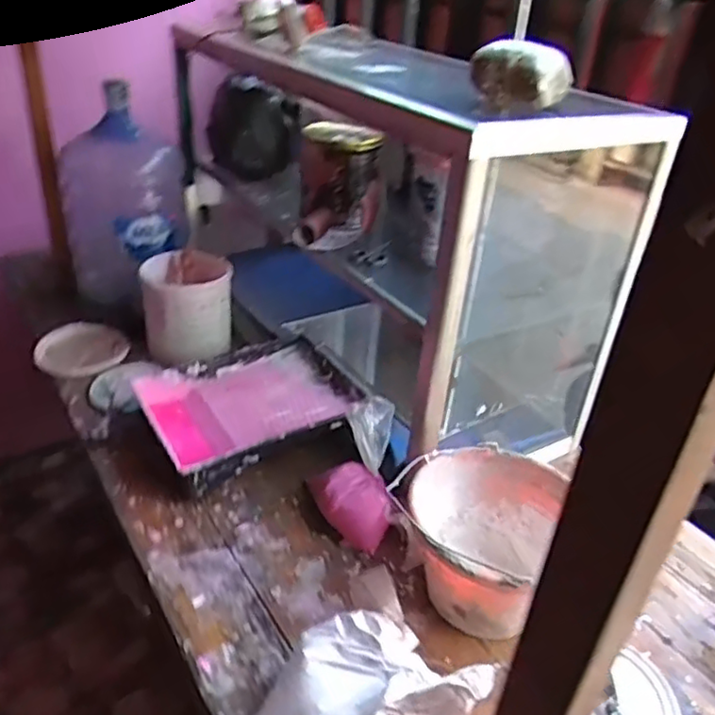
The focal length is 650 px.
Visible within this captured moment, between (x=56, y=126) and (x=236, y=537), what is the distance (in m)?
1.417

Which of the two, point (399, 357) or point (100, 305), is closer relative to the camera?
point (100, 305)

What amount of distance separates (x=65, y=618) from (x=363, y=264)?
123.1 centimetres

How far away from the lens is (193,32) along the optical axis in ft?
4.665

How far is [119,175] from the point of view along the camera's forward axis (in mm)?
1432

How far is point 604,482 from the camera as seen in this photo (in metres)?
0.318

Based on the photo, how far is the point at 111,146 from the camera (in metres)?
1.408

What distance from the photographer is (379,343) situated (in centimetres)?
184.3

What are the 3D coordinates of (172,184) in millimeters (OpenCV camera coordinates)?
(-432, -404, 1519)

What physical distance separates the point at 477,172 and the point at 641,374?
513 mm

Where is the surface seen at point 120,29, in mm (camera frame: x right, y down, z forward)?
(-616, -851, 1690)

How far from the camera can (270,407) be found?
1242 mm

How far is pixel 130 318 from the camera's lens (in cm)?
156.2

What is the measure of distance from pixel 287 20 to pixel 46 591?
4.889 ft

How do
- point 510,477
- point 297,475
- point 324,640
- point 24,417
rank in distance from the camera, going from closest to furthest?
point 324,640
point 510,477
point 297,475
point 24,417

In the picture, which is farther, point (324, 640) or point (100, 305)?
point (100, 305)

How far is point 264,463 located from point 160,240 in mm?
675

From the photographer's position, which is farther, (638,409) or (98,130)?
(98,130)

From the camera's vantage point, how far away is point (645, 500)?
30.6 cm

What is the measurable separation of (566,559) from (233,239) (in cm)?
153.5

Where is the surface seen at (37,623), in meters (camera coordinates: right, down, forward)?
(-0.801, 0.667, 1.629)

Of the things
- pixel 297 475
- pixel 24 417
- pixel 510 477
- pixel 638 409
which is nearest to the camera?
pixel 638 409

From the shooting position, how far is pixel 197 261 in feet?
4.539
